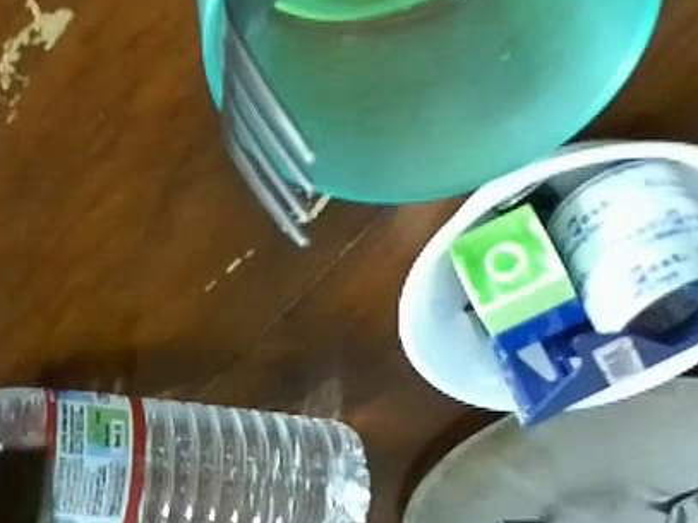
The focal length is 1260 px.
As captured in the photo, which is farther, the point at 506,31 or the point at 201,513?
the point at 201,513

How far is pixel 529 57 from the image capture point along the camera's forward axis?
26.6 centimetres

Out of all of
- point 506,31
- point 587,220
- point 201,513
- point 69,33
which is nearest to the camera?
point 506,31

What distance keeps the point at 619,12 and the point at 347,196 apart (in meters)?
0.06

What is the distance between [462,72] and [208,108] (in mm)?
169

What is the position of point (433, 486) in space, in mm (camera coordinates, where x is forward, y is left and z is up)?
(592, -38, -105)

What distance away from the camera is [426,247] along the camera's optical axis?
488 mm

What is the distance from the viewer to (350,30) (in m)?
0.28

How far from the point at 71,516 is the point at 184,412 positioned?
0.06 meters

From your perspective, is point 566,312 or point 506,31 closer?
point 506,31

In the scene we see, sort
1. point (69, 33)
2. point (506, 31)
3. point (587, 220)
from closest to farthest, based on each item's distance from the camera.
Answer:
point (506, 31) → point (69, 33) → point (587, 220)

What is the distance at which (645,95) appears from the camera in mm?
446

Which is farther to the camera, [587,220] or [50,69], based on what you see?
[587,220]

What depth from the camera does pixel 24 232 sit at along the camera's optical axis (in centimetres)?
44.8

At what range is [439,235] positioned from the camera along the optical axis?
442 mm

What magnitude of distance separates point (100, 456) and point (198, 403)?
58 mm

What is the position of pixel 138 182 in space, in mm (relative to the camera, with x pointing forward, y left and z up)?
(442, 75, 28)

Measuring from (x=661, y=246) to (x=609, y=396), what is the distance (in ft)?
0.31

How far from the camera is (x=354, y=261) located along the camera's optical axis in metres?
0.49

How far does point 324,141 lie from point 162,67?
0.17 metres

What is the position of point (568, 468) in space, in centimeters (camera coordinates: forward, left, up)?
(59.7, -9.9, -9.7)

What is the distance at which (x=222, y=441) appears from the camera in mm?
507

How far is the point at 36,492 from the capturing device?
13.6 centimetres
